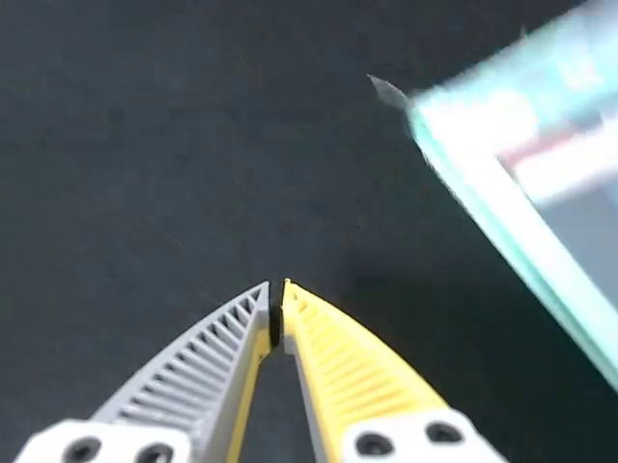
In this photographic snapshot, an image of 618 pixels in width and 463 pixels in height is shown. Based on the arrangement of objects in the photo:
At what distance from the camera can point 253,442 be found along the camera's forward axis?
14.4cm

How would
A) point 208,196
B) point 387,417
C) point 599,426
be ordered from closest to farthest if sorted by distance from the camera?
point 387,417 < point 599,426 < point 208,196

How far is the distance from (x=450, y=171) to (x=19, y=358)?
0.176 metres

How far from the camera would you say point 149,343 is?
0.160 meters

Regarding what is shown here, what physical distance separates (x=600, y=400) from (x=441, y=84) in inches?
4.62

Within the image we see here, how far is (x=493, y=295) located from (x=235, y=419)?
93 mm

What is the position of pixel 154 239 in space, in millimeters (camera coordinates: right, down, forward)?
(-56, 5, 172)

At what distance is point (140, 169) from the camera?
7.25 inches

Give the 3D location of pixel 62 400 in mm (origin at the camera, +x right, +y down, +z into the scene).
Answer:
(-86, 64, 160)

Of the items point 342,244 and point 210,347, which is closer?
point 210,347

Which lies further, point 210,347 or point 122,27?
point 122,27

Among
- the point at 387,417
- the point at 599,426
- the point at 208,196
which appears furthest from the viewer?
the point at 208,196

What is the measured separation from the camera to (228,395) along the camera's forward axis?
8.6 centimetres

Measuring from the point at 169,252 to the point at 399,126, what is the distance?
100 mm

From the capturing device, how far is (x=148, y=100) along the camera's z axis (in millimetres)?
195

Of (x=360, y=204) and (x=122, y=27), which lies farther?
(x=122, y=27)

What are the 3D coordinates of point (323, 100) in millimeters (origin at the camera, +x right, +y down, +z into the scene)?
(10, -50, 176)

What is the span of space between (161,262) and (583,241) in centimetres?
14.6

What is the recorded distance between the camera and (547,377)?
132 millimetres

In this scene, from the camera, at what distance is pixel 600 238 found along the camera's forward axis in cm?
14.0

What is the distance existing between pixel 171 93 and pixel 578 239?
0.167 meters

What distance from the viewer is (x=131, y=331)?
16.2 centimetres

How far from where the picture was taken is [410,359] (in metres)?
0.142
